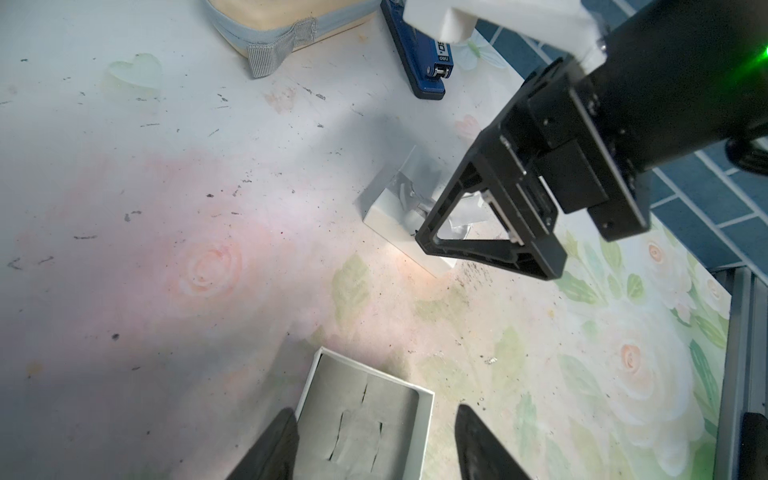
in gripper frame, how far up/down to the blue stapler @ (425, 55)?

13.4 cm up.

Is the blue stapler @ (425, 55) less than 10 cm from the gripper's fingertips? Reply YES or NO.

NO.

